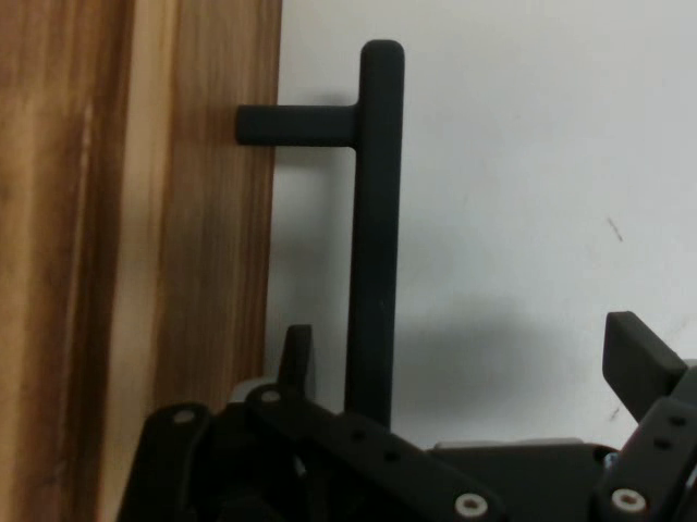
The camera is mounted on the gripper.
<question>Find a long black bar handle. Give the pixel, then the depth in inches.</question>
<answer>(376, 228), 8.1 inches</answer>
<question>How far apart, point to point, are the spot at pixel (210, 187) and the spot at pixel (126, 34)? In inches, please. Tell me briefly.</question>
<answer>Around 2.0 inches.</answer>
